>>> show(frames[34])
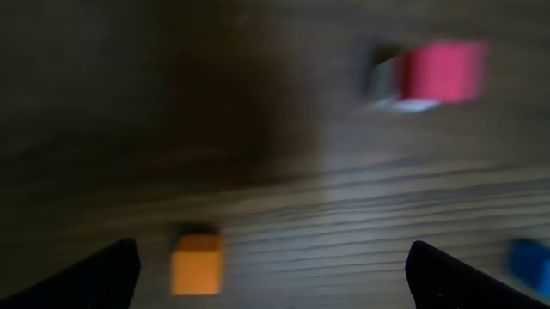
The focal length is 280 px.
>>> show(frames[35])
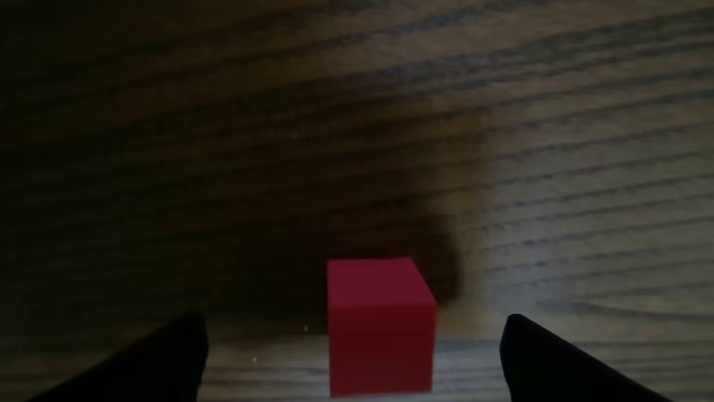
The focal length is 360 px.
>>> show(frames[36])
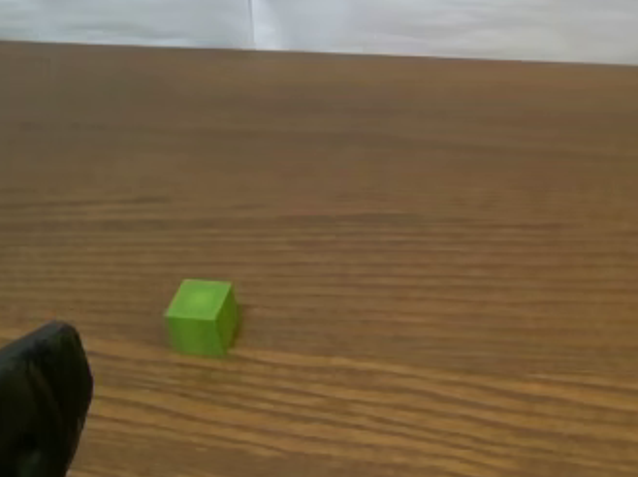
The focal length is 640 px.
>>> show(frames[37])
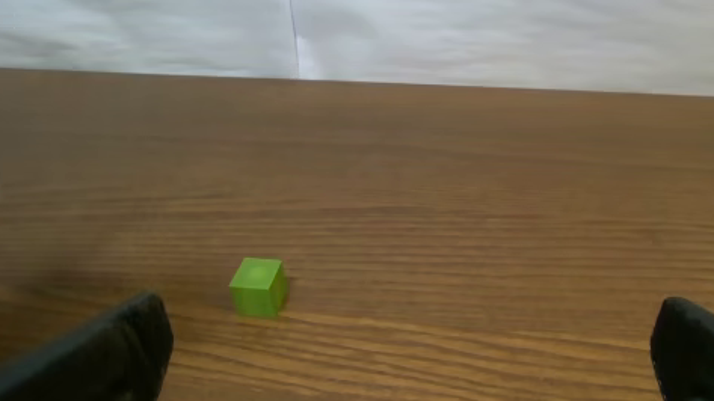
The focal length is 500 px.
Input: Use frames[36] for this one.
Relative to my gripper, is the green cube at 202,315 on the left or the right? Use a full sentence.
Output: The green cube at 202,315 lies to the gripper's left.
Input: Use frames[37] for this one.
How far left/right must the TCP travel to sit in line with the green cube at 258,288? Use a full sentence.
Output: Centering the tool tip on the green cube at 258,288 calls for a sideways translation of 95 mm left.
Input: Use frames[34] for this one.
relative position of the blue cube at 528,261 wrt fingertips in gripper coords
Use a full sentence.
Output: Reaching the blue cube at 528,261 means the fingers travel 174 mm right, 76 mm down and 78 mm forward.
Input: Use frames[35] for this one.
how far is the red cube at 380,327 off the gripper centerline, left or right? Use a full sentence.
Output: With respect to the gripper tips, the lateral displacement of the red cube at 380,327 is 8 mm right.
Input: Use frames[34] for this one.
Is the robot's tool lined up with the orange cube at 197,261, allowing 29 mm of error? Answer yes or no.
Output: No.
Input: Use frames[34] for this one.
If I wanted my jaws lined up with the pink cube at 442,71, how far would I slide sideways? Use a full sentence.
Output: The lateral offset of the pink cube at 442,71 from the gripper fingertips is 77 mm right.
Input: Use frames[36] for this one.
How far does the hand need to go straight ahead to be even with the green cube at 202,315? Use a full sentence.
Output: Only counting the approach direction, the green cube at 202,315 is forward of the fingertip plane by 159 mm.
